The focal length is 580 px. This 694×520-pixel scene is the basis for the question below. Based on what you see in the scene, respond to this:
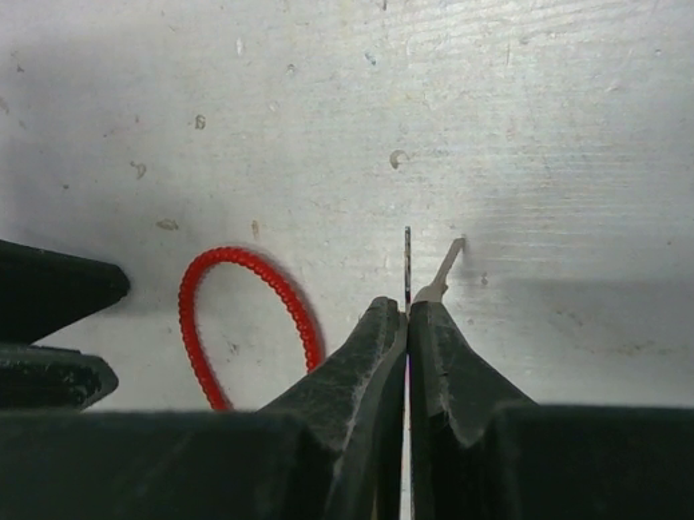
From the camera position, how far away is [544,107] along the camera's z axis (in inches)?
5.98

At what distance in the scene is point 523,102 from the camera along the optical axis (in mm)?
154

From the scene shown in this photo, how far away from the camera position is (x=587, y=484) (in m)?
0.031

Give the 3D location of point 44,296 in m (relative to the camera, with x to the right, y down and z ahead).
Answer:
(-0.118, 0.014, 0.244)

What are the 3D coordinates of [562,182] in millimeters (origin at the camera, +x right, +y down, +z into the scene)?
(60, -22, 155)

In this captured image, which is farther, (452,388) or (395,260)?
(395,260)

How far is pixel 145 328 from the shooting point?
25.7cm

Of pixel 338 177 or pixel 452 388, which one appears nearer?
pixel 452 388

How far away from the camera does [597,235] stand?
0.506ft

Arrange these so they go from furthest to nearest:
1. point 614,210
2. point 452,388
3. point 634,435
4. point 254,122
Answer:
point 254,122 → point 614,210 → point 452,388 → point 634,435

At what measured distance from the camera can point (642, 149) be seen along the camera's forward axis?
142 millimetres

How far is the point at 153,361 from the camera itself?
0.857 feet

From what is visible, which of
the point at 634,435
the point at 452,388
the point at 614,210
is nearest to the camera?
the point at 634,435

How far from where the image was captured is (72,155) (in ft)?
0.818

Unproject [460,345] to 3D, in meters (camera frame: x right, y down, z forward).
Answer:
(0.021, 0.016, 0.106)

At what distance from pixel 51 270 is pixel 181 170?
68 millimetres

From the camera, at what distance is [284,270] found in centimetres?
21.2

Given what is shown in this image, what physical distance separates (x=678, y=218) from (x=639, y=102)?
32 mm

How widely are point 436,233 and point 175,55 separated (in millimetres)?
112

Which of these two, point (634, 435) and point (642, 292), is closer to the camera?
point (634, 435)

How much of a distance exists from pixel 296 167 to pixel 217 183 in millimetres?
35

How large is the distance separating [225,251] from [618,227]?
5.37 inches

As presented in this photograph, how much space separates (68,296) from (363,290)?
12.6 cm
